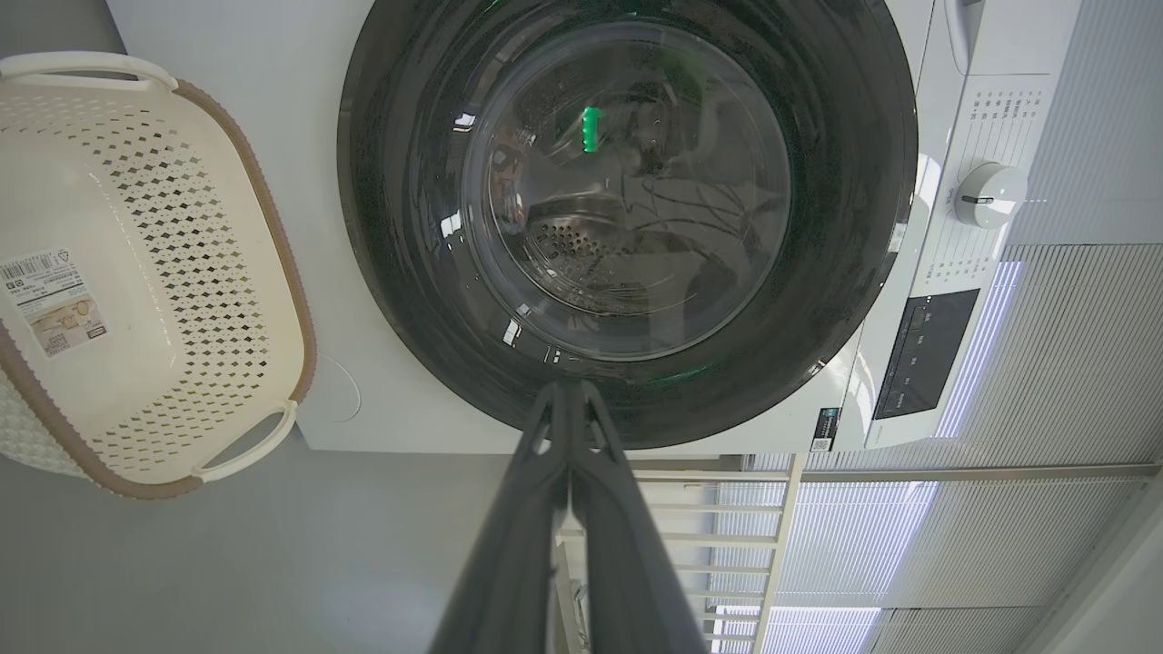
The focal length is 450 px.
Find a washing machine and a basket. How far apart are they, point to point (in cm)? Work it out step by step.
Washing machine: at (672, 198), depth ≈ 37.7 cm
Basket: at (159, 337), depth ≈ 40.1 cm
Difference across the image ≈ 48.4 cm
Depth difference = 40.1 − 37.7 = 2.4 cm
Straight-line distance = √(difference across the image² + depth difference²) = √(48.4² + 2.4²) = 48.5 cm
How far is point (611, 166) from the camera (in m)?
0.375
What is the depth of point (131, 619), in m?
0.359
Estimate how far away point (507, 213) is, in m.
0.398
